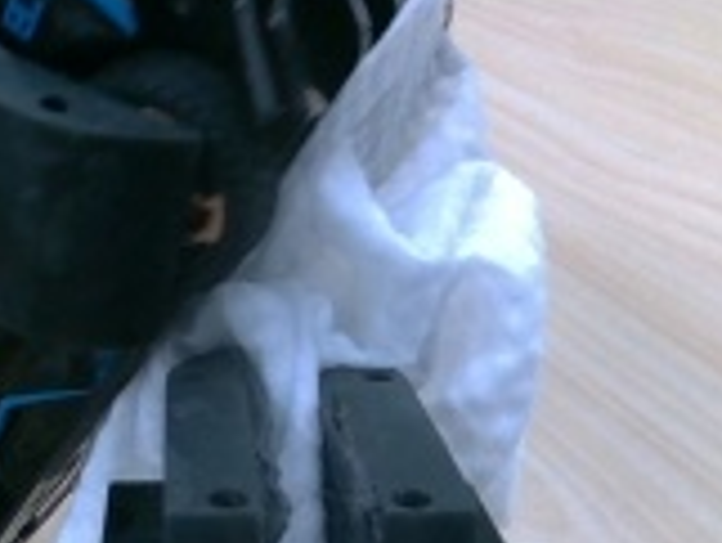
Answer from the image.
**Find the distance between the toy car at (141, 15) and the camera. Answer in m.**
0.085m.

**What's the depth of the crumpled white wipe at (419, 258) in this frame in m?**
0.104m.

**How far is the spot at (630, 208) from where the picture was taken in m?**
0.319m.

**Estimate the camera's range to the spot at (522, 177). Answer in m.**
0.343m.

**Looking at this photo, what's the depth of the spot at (280, 56) in m?**
0.089m.

